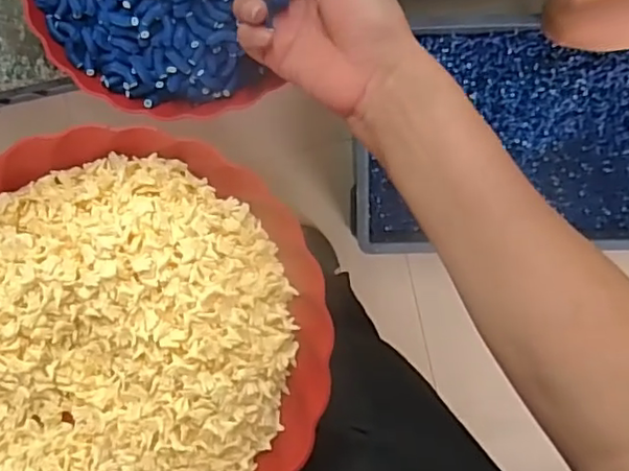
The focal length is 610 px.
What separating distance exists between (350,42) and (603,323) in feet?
0.62

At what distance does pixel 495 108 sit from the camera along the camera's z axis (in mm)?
1197

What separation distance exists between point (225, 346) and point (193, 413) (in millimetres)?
43

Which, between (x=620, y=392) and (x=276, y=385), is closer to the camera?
(x=620, y=392)

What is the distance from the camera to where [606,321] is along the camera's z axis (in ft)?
1.04

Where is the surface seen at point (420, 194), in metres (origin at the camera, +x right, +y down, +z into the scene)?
(0.056, -0.024, 0.349)

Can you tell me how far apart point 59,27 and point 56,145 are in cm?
16.3

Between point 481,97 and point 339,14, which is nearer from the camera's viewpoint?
point 339,14

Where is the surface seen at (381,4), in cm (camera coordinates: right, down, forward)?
(3.6, -12.7, 33.0)

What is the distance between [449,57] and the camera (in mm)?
1162

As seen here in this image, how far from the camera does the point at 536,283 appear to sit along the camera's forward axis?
32.7cm

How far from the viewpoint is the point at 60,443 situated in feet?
1.17

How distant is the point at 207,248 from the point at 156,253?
0.03 meters

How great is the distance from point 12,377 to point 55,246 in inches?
3.13

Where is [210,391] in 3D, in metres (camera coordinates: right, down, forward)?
(-0.058, 0.084, 0.341)

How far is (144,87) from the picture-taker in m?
0.45

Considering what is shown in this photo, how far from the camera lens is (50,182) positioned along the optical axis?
341 millimetres

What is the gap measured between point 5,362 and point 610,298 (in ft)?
1.05

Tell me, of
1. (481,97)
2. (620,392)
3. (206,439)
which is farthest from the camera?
(481,97)

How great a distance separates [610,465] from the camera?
1.055 feet

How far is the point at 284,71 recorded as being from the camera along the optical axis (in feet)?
1.24

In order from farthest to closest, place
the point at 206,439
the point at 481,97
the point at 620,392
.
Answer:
the point at 481,97 → the point at 206,439 → the point at 620,392
